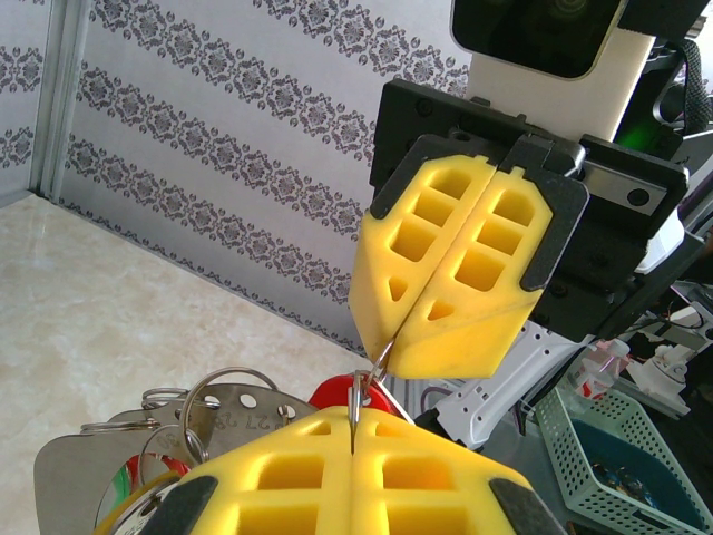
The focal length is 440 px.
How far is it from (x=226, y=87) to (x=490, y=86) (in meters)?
0.664

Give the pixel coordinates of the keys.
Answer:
(332,392)

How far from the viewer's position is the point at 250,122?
735 millimetres

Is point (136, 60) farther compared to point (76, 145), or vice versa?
point (76, 145)

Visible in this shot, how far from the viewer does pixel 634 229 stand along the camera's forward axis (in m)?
0.146

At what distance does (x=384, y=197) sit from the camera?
0.126 meters

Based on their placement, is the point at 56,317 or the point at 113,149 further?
the point at 113,149

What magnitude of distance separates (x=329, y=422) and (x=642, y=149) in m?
0.227

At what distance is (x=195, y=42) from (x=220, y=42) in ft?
0.135

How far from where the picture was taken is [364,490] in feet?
0.201

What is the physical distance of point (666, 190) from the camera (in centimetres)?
13.7

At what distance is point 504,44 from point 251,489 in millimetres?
133

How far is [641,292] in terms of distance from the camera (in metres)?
0.416

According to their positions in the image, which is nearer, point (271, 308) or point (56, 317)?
point (56, 317)

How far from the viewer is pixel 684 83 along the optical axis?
21.6 cm

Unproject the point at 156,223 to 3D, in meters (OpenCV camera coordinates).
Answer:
(-0.372, -0.092, 0.845)

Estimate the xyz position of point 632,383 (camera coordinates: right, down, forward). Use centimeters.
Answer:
(81.8, 32.6, 125.3)

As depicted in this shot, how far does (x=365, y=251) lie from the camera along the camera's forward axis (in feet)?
0.393

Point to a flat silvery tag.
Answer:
(240, 418)
